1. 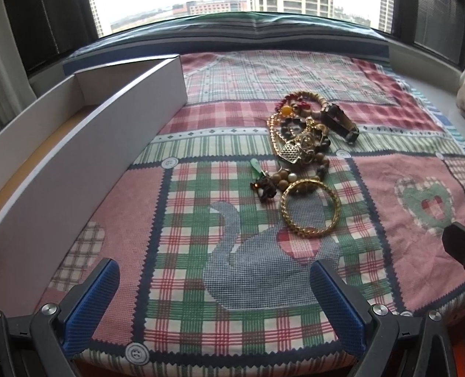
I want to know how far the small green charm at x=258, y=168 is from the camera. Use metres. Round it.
0.28 m.
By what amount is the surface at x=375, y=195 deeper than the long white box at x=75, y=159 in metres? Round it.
0.04 m.
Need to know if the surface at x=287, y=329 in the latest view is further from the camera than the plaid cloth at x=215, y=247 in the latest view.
Nope.
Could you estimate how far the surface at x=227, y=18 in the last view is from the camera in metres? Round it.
0.56 m.
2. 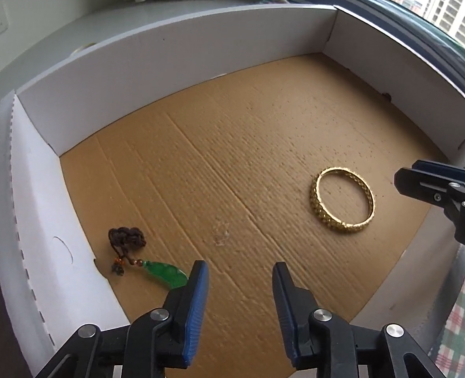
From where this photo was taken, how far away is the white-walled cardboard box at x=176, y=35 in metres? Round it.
0.21 m.
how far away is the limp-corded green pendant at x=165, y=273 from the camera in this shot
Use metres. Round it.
0.16 m.
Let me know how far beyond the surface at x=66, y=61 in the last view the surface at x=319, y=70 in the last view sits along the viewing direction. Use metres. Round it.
0.17 m.
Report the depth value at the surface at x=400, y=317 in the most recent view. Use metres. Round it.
0.15 m.
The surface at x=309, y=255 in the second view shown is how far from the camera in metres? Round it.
0.18 m.
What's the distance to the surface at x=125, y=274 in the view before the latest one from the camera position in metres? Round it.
0.19 m.
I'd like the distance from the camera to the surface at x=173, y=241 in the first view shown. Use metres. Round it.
0.22 m.
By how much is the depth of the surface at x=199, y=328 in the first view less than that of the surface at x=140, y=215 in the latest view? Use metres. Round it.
0.03 m.
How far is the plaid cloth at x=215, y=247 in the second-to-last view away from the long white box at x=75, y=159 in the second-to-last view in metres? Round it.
0.18 m.
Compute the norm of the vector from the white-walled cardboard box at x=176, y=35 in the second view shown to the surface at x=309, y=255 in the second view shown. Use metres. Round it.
0.24 m.
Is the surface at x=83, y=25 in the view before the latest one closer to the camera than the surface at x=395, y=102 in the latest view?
Nope.
